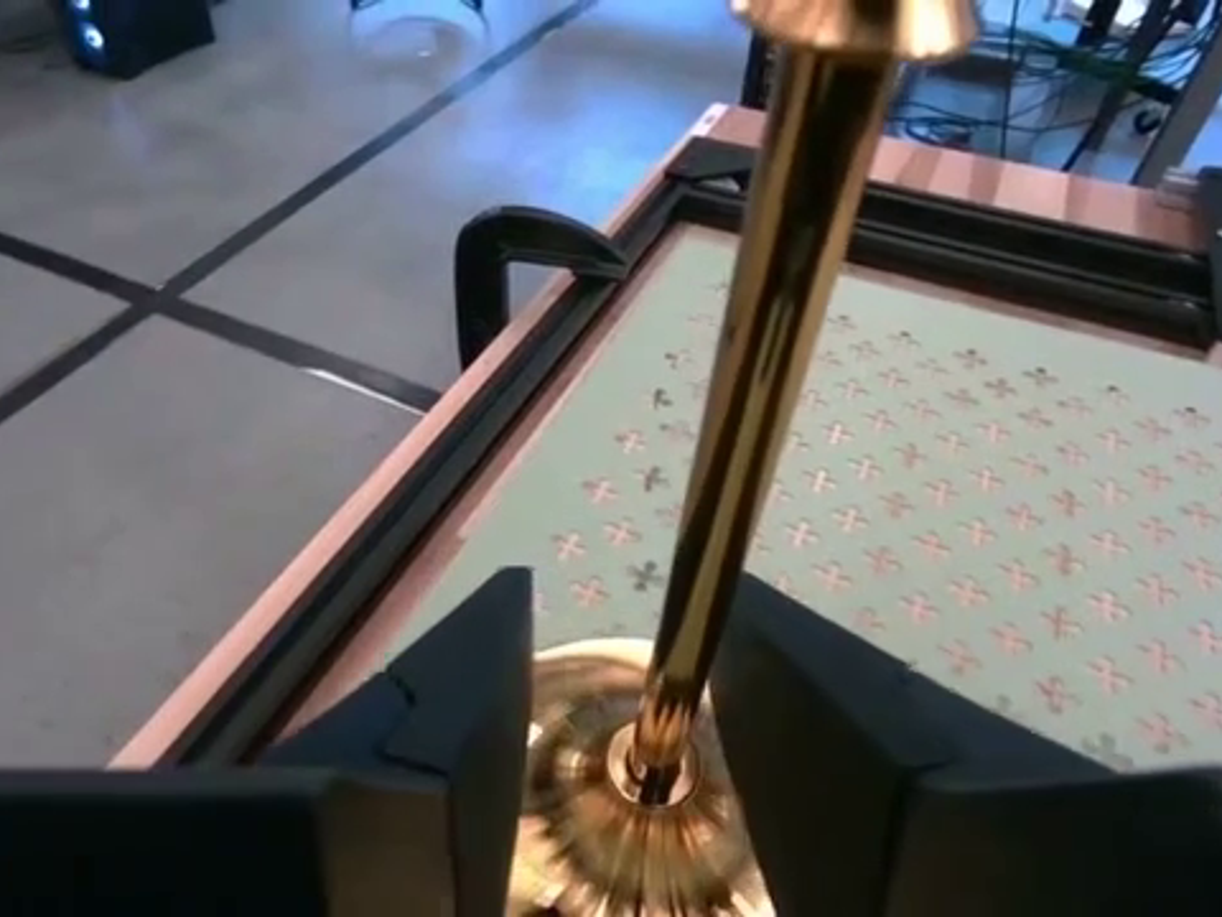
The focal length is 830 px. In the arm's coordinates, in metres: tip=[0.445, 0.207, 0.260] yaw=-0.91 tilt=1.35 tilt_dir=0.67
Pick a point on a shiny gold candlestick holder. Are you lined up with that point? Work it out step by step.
Shiny gold candlestick holder: at (747, 434)
Going straight down, the gripper lands at: (626, 724)
Error right in the picture ~ 0.009 m
Error up in the picture ~ -0.022 m (measured in the arm's xy plane; from this camera angle, the point appears above the landing spot)
Picture right, in the arm's axes = (cos(yaw), sin(yaw)) = (cos(-0.91), sin(-0.91)) = (0.614, -0.790)
Picture up, in the arm's axes = (-sin(yaw), cos(yaw)) = (0.790, 0.614)
Move = error right * picture right + error up * picture up = 0.009 * (0.614, -0.790) + (-0.022) * (0.790, 0.614) = (-0.012, -0.021) m
Goal = tip + move = (0.445, 0.207) + (-0.012, -0.021) = (0.433, 0.186) m
Distance to move = sqrt((-0.012)**2 + (-0.021)**2) = 0.024 m
Lined up (within 0.02 m)? 0.024 >= 0.02, so no
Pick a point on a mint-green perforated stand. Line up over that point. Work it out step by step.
Mint-green perforated stand: at (1052, 485)
Going straight down, the gripper lands at: (626, 724)
Error right in the picture ~ 0.095 m
Error up in the picture ~ 0.063 m
Picture right, in the arm's axes = (cos(yaw), sin(yaw)) = (cos(-0.91), sin(-0.91)) = (0.614, -0.790)
Picture up, in the arm's axes = (-sin(yaw), cos(yaw)) = (0.790, 0.614)
Move = error right * picture right + error up * picture up = 0.095 * (0.614, -0.790) + 0.063 * (0.790, 0.614) = (0.108, -0.036) m
Goal = tip + move = (0.445, 0.207) + (0.108, -0.036) = (0.553, 0.171) m
Distance to move = sqrt(0.108**2 + (-0.036)**2) = 0.114 m
Lined up before moving (within 0.02 m)? 0.114 >= 0.02, so no
